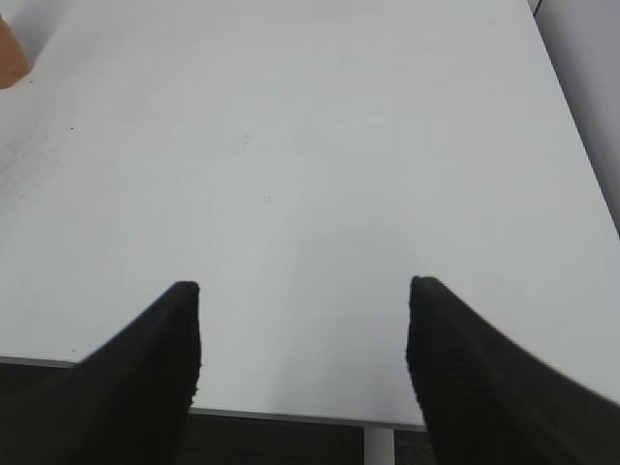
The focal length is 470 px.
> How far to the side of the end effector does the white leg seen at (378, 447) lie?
5.3 centimetres to the right
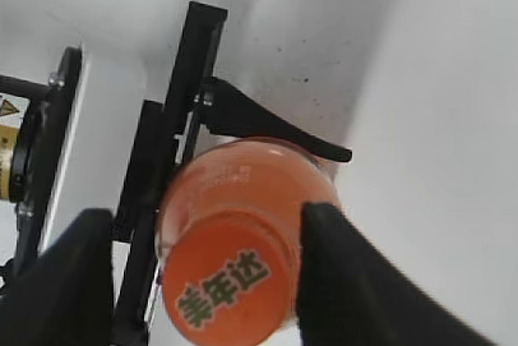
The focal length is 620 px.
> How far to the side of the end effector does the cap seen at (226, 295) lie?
0.4 centimetres to the right
